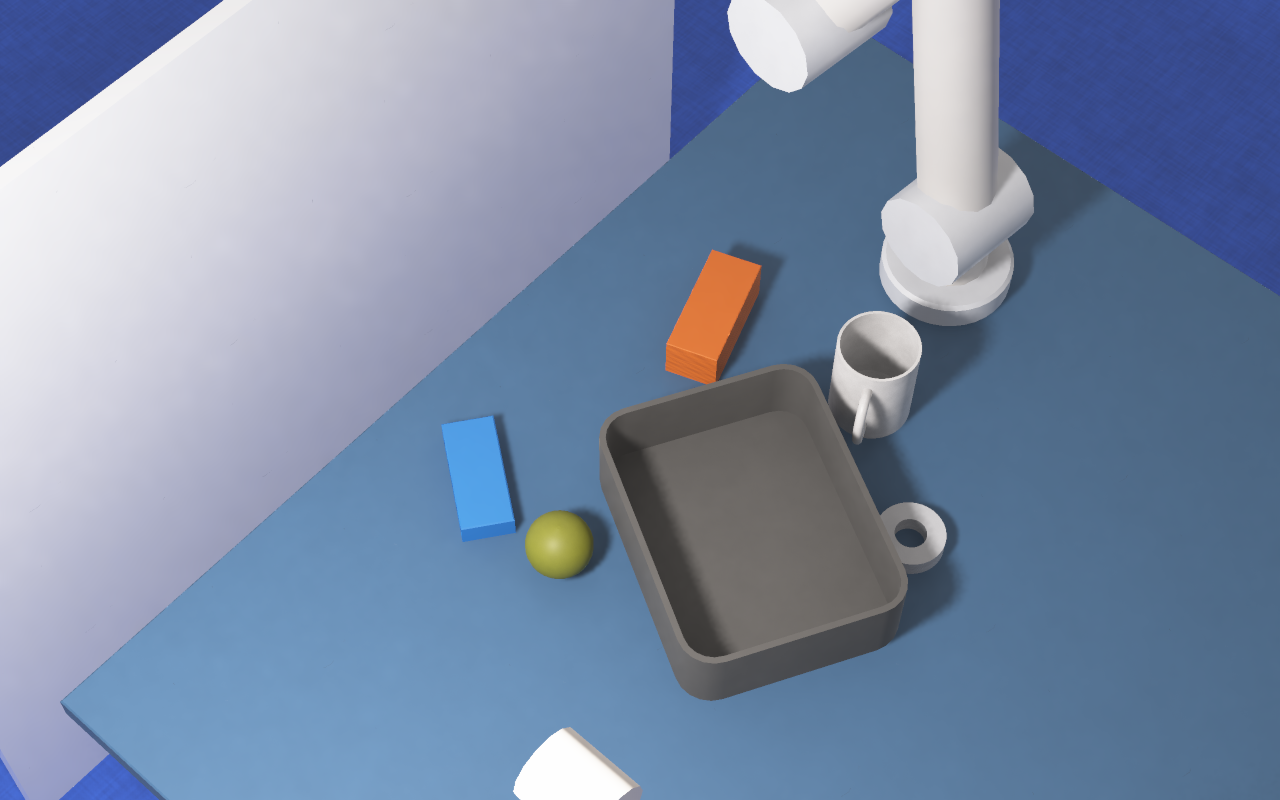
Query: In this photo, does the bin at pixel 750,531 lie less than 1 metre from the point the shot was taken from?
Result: No.
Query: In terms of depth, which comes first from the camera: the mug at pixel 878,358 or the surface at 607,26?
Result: The mug at pixel 878,358.
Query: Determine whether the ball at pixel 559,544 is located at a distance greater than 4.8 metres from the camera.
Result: No.
